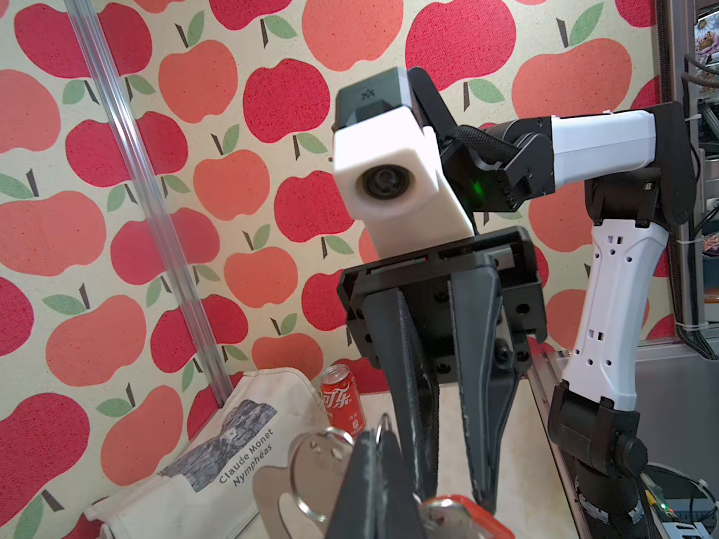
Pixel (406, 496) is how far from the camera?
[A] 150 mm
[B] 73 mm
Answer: B
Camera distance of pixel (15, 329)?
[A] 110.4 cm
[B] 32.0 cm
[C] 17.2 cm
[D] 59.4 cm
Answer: D
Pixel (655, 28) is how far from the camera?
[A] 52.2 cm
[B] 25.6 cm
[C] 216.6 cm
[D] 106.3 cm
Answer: A
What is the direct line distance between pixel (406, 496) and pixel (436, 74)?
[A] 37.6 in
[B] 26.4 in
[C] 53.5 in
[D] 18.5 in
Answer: B
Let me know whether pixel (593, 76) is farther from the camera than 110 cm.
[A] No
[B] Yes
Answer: A
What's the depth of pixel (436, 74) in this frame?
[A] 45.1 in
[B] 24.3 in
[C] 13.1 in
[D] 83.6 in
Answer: B
